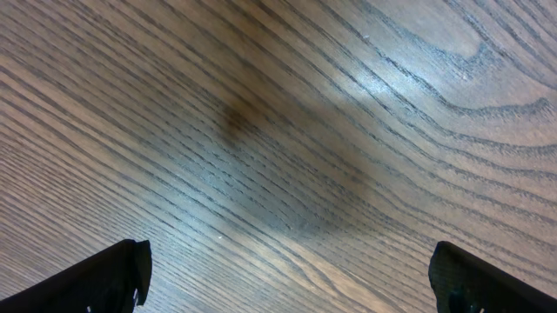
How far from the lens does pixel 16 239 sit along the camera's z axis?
0.526 feet

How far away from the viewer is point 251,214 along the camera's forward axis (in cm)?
14.4

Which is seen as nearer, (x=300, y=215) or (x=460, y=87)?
(x=460, y=87)

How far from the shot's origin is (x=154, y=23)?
11.5cm

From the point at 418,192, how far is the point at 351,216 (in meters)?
0.034

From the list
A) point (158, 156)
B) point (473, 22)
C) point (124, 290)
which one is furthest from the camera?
point (158, 156)

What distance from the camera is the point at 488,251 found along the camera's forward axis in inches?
5.66

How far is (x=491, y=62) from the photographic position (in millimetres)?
112

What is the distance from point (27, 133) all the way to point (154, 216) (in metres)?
0.072

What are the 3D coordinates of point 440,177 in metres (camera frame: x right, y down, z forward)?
(0.075, 0.010, 0.131)

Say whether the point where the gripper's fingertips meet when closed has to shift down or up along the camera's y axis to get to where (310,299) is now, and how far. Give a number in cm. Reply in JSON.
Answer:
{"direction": "down", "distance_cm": 4.9}

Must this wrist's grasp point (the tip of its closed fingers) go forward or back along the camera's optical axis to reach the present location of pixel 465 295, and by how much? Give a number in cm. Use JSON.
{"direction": "back", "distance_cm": 1.8}

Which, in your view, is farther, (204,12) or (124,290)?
(204,12)

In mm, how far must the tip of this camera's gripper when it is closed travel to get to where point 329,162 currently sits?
54

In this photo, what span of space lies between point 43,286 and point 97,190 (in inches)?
3.66

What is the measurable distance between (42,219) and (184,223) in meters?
0.081

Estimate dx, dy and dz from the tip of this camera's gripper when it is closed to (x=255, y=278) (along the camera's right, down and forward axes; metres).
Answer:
(-0.013, 0.035, 0.064)

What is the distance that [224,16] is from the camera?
112 millimetres

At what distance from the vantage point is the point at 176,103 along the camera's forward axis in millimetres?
126

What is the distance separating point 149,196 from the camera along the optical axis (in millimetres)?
145

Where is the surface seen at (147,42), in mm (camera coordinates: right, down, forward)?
(-55, -48, 117)

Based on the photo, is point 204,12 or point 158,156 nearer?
point 204,12

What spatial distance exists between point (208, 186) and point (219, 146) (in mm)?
22

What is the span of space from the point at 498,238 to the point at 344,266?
0.078m

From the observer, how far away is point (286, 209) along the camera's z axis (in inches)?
5.60

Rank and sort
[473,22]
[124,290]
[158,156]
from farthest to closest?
[158,156]
[473,22]
[124,290]

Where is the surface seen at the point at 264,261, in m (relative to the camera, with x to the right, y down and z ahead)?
(-0.008, 0.057, 0.155)
